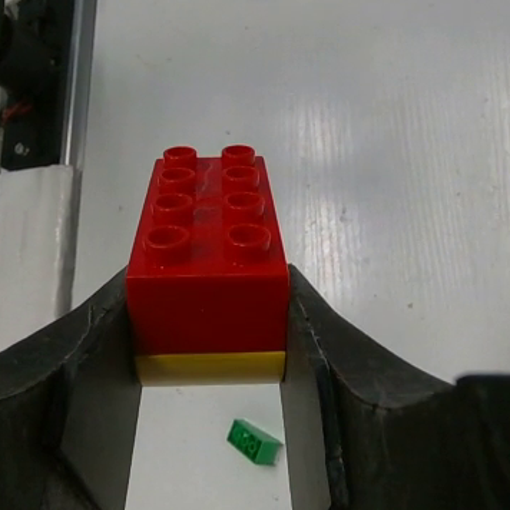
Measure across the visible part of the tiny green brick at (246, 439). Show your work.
True span ≈ 3.5 cm
Opposite edges: (230, 429), (275, 457)
Span in the image = √((275 − 230)² + (457 − 429)²) = 53 px
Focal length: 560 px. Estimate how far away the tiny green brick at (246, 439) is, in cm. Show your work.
Depth = focal length × true span ÷ span in the image = 560 × 3.5 ÷ 53 = 37.0 cm
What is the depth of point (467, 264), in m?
0.35
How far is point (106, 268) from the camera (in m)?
0.47
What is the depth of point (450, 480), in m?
0.04
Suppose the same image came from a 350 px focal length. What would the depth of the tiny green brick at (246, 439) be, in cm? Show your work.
Depth = focal length × true span ÷ span in the image = 350 × 3.5 ÷ 53 = 23.1 cm
